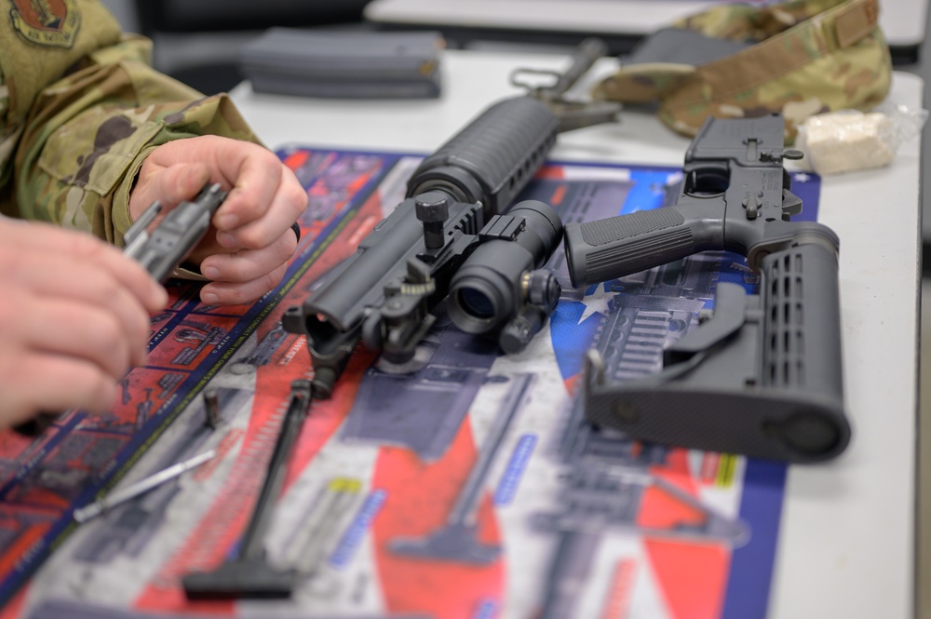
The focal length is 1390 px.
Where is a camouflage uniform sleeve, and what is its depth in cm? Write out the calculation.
Pixel: (106, 137)
Endpoints: (7, 213), (182, 85)
Apparent size = sqrt((182 - 7)^2 + (213 - 85)^2) = 217 px
True size: about 16.2 cm
Distance = focal length * true size / apparent size = 1390 * 16.2 / 217 = 103.8 cm
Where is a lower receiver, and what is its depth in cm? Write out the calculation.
Pixel: (744, 335)
Endpoints: (710, 120), (744, 452)
Apparent size = sqrt((744 - 710)^2 + (452 - 120)^2) = 334 px
True size: about 20.2 cm
Distance = focal length * true size / apparent size = 1390 * 20.2 / 334 = 84.1 cm
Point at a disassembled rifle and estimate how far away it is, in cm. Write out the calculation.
Pixel: (455, 241)
Endpoints: (316, 395), (600, 48)
Apparent size = sqrt((600 - 316)^2 + (395 - 48)^2) = 448 px
True size: about 29.2 cm
Distance = focal length * true size / apparent size = 1390 * 29.2 / 448 = 90.6 cm
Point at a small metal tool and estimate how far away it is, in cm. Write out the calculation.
Pixel: (140, 487)
Endpoints: (74, 518), (216, 451)
Apparent size = sqrt((216 - 74)^2 + (518 - 451)^2) = 157 px
True size: about 8.9 cm
Distance = focal length * true size / apparent size = 1390 * 8.9 / 157 = 78.8 cm
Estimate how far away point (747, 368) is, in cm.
81.1
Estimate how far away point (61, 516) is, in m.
0.778
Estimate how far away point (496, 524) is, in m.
0.760
